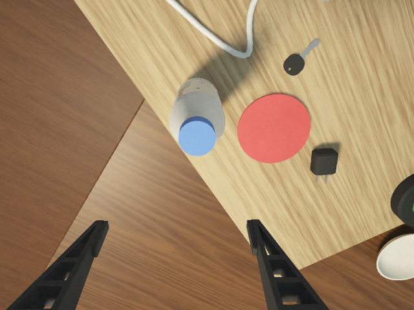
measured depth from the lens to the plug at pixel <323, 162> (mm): 360
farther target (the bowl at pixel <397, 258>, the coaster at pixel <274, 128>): bowl
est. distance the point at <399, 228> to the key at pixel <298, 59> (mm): 323
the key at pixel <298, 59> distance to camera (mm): 323
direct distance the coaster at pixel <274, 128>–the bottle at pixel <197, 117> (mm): 165
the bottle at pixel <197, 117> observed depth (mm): 221
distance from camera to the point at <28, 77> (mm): 1207
